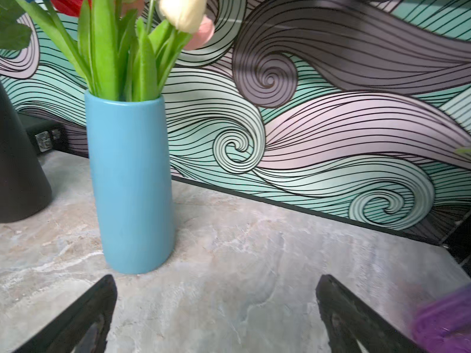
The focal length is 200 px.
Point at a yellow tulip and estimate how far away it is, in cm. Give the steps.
Position in the image: (183, 10)
Endpoints: (163, 15), (203, 15)
Size in pixels = 203 - 163 = 40 px
Real size: about 3.2 cm
Distance = focal length * real size / size in pixels = 200 * 3.2 / 40 = 16.0 cm
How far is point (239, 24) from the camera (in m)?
0.350
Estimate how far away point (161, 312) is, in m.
0.246
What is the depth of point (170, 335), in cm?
22.8
